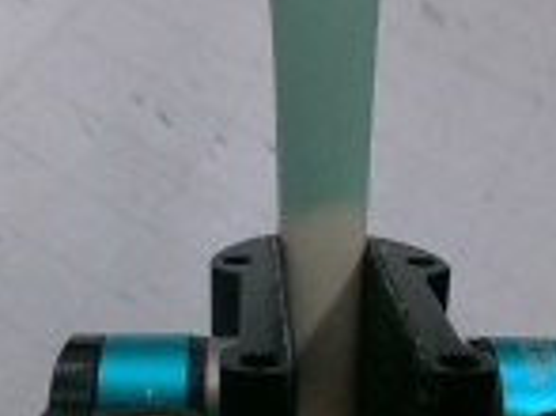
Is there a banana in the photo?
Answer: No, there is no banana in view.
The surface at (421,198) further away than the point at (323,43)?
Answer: yep
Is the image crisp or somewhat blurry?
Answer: The image is somewhat blurry and lacks fine detail.
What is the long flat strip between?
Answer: The two black gripper jaws
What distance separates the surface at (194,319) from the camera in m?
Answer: The surface at (194,319) appears at a camera distance of 0.197 m.
